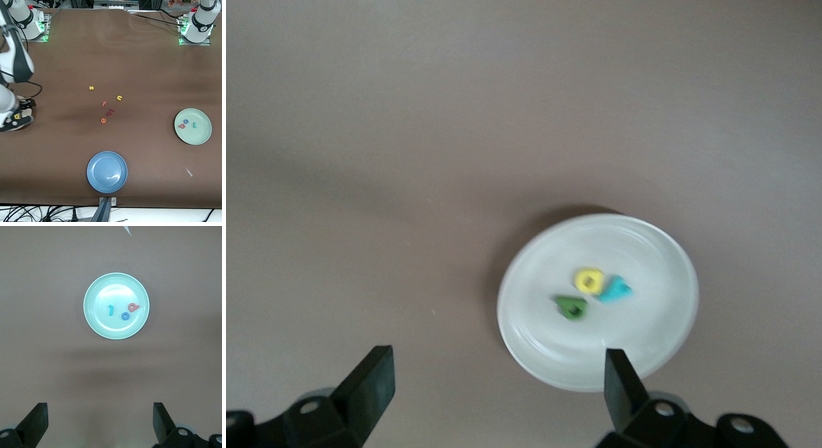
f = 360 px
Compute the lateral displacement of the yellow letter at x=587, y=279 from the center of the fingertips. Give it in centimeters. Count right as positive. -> 7.5
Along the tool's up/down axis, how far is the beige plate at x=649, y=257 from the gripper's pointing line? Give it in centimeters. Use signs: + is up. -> 0.6
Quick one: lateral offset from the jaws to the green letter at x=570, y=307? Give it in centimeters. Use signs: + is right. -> 5.9
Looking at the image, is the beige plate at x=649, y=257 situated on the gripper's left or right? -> right
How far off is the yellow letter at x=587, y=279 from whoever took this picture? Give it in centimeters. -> 36.5
